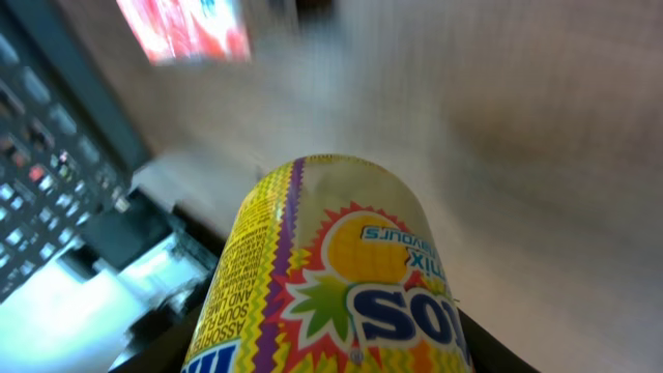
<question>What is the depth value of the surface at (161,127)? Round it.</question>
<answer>The depth is 31 centimetres.</answer>
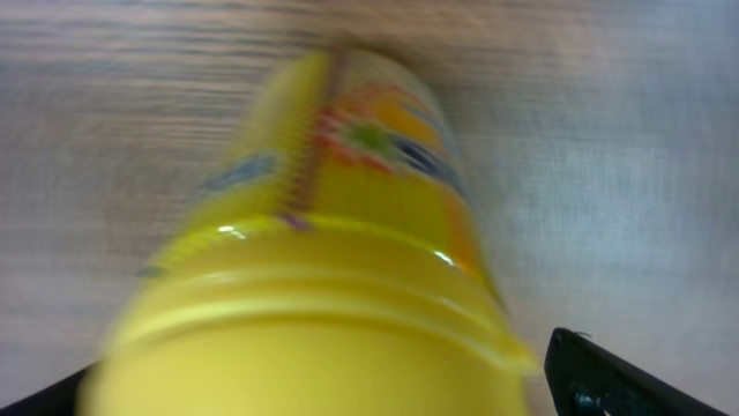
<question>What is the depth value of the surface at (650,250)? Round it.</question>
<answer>The depth is 15 centimetres.</answer>
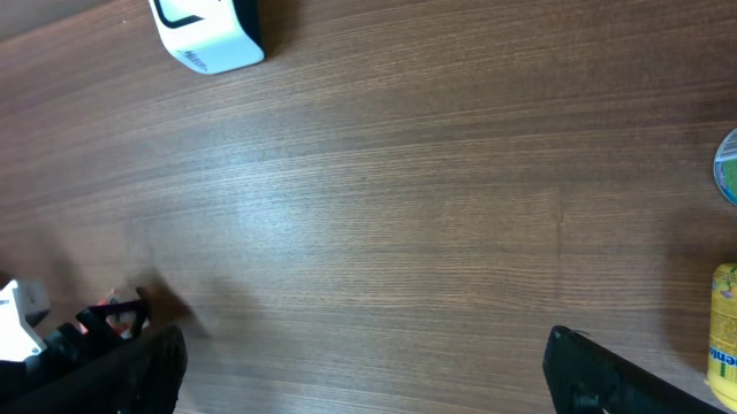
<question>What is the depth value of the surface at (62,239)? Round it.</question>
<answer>The depth is 50 centimetres.</answer>
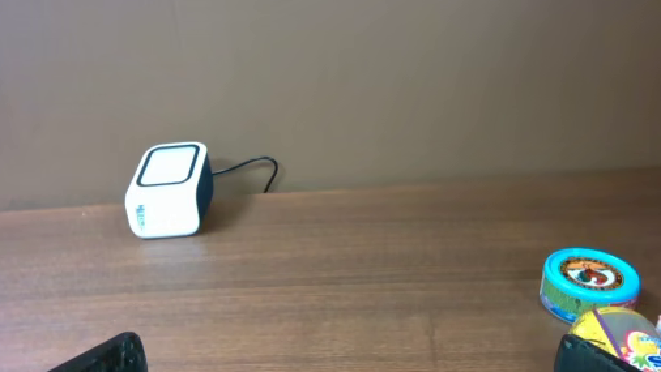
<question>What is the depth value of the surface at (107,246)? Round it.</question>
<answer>The depth is 54 centimetres.</answer>
